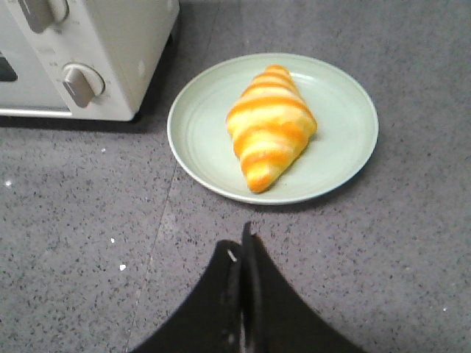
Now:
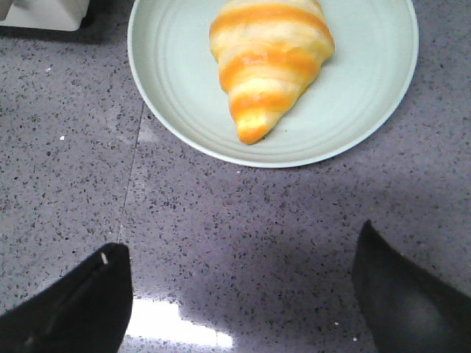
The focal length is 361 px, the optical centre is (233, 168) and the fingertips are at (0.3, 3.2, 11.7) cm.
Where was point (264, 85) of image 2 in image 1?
[267, 146]
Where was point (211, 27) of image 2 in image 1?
[227, 116]
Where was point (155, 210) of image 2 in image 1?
[180, 246]
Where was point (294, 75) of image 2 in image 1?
[288, 140]
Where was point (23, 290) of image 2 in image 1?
[62, 313]
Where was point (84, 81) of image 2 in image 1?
[130, 156]
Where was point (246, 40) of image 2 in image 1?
[252, 118]
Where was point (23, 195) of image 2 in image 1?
[72, 237]
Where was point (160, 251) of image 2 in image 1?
[182, 278]
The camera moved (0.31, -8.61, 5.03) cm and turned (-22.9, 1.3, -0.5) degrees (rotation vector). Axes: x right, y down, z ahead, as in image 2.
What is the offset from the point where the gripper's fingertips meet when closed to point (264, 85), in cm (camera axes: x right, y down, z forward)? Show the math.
Match in image 1: (267, 146)
Lens distortion: small
Without the rotation = (267, 146) rotated by (22.9, -1.3, 0.5) degrees = (263, -11)
Shift in y = -11 − 85 = -96 px
Pixels from centre = -11 − 168 = -179 px
Depth = (focal length × move down − pixels from centre × move ahead) / shift = (361 × (-8.61) − (-179) × 5.03) / (-96) = (-3108.21 − (-900.37)) / (-96) = -2207.84 / (-96) = 23.0 cm
Right of the camera = (x − centre x) × depth / focal length = (264 − 233) × 23.0 / 361 = 2.0 cm
Down from the camera = (y − centre y) × depth / focal length = (85 − 168) × 23.0 / 361 = -5.3 cm
Offset = (right, down, depth) − fingertips = (2.0, -5.3, 23.0) − (0.3, 3.2, 11.7) = (1.7, -8.5, 11.3) cm
Between the fingers? no
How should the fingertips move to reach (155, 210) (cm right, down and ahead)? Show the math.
Match in image 1: (180, 246)
Lens distortion: small
Without the rotation = (180, 246) rotated by (22.9, -1.3, 0.5) degrees = (172, 99)
Shift in y = 99 − 210 = -111 px
Pixels from centre = 99 − 168 = -69 px
Depth = (focal length × move down − pixels from centre × move ahead) / shift = (361 × (-8.61) − (-69) × 5.03) / (-111) = (-3108.21 − (-347.07)) / (-111) = -2761.14 / (-111) = 24.9 cm
Right of the camera = (x − centre x) × depth / focal length = (155 − 233) × 24.9 / 361 = -5.4 cm
Down from the camera = (y − centre y) × depth / focal length = (210 − 168) × 24.9 / 361 = 2.9 cm
Offset = (right, down, depth) − fingertips = (-5.4, 2.9, 24.9) − (0.3, 3.2, 11.7) = (-5.7, -0.3, 13.2) cm
Between the fingers? no
